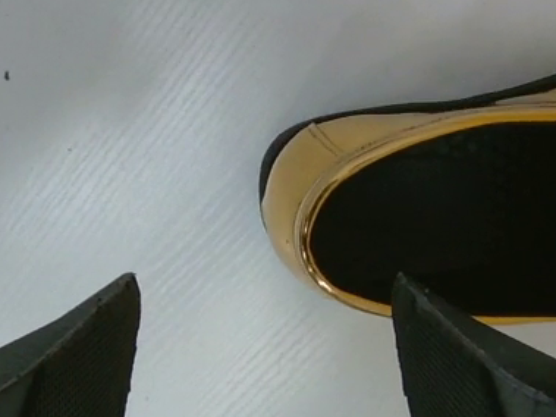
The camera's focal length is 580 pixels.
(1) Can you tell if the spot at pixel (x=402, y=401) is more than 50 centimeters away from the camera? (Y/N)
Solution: N.
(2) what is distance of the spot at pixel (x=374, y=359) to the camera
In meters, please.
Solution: Depth: 0.290 meters.
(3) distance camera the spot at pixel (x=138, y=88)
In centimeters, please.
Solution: 26.9 centimeters or so.
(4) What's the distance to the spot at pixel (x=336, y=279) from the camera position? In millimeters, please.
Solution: I'd say 181 millimeters.
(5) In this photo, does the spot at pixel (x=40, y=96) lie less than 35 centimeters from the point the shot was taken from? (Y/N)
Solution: Y.
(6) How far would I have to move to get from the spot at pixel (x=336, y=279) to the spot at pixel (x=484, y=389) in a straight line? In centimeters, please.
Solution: About 9.7 centimeters.
